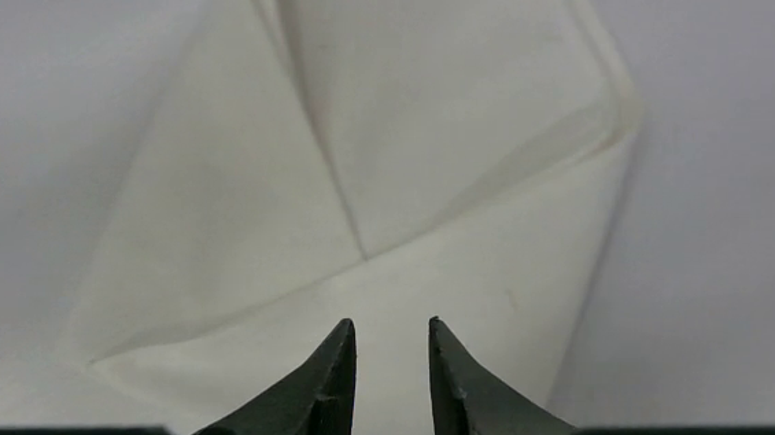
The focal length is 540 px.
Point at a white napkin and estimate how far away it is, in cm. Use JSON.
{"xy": [391, 132], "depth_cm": 27.0}
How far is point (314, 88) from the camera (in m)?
0.27
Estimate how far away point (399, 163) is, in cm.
26.9
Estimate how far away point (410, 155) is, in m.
0.27
